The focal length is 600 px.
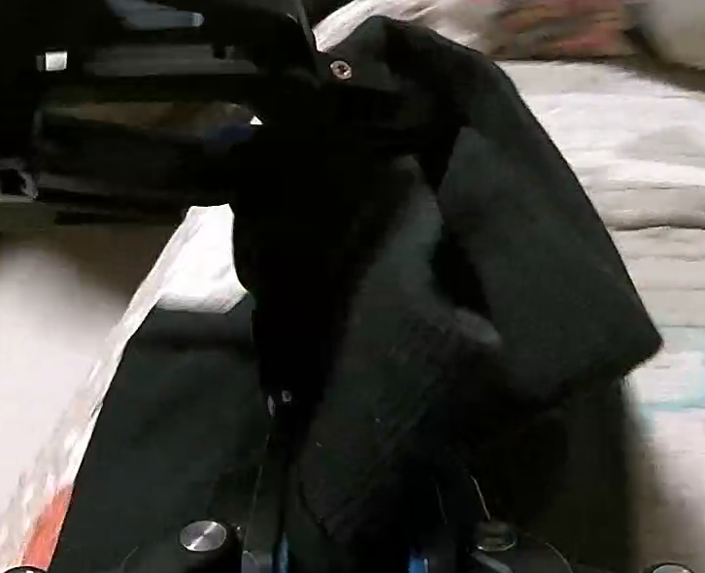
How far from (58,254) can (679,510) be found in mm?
1092

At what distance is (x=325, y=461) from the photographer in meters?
0.101

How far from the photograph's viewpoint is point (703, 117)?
0.349 metres

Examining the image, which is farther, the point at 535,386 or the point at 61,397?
the point at 61,397

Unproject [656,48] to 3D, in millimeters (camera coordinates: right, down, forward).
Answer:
(221, -169, 366)

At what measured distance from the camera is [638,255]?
11.50 inches

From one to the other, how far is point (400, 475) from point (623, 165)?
284 millimetres

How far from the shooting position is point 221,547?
0.079 m

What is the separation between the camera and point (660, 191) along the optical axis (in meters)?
0.299

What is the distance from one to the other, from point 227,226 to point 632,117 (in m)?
0.285

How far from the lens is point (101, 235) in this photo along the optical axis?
1.051 meters

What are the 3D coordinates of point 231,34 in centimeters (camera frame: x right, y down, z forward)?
(-2.1, -4.4, 9.8)

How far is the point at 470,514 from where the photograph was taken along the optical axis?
0.301 ft

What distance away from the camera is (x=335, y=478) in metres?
0.099

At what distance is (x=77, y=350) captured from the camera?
0.857m

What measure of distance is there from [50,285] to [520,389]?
104.2cm

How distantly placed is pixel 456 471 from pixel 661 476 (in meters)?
0.162

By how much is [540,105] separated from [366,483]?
36.1 centimetres

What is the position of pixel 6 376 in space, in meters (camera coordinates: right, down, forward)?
(-0.558, 0.150, 0.844)
